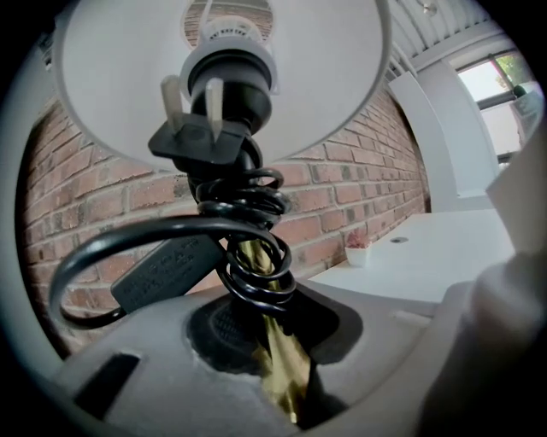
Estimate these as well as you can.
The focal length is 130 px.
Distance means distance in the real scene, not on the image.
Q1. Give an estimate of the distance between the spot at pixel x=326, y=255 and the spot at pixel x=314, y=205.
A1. Roughly 122 mm

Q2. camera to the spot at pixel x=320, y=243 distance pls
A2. Roughly 276 mm

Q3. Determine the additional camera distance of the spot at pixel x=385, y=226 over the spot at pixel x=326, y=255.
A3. Roughly 110 mm

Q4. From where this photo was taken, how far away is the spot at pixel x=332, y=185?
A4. Roughly 299 mm

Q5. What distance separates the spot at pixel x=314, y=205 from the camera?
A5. Roughly 274 mm

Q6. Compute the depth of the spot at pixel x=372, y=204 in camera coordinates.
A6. Roughly 362 mm

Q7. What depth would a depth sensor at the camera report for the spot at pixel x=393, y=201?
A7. Roughly 434 mm

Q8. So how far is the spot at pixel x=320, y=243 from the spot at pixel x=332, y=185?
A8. Roughly 146 mm

